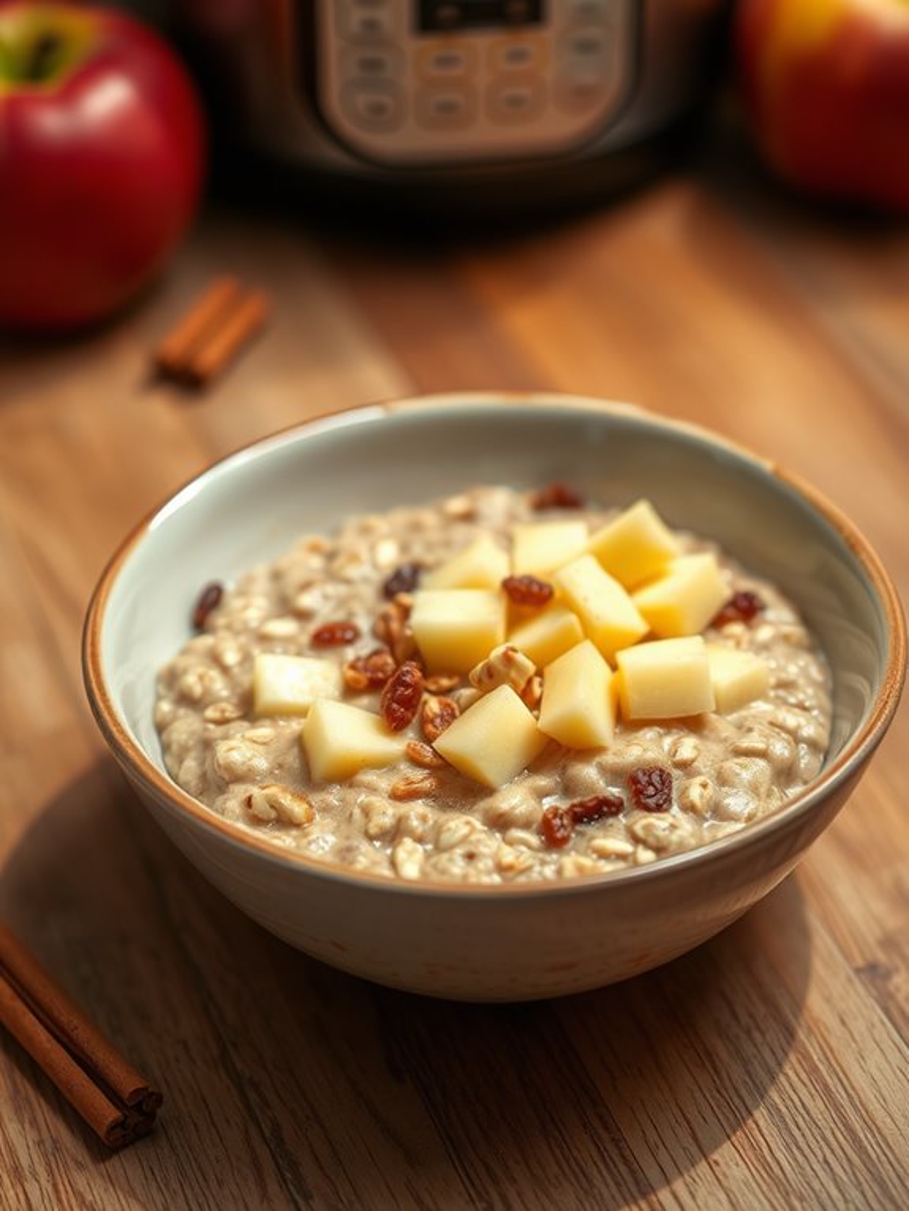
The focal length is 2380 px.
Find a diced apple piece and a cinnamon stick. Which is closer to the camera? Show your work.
Diced apple piece: pixel (492, 739), depth ≈ 40.4 cm
Cinnamon stick: pixel (211, 332), depth ≈ 59.6 cm
Compare the depths: 40.4 < 59.6
Closer: diced apple piece
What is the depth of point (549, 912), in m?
0.371
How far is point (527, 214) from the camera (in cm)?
62.9
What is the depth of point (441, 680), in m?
0.428
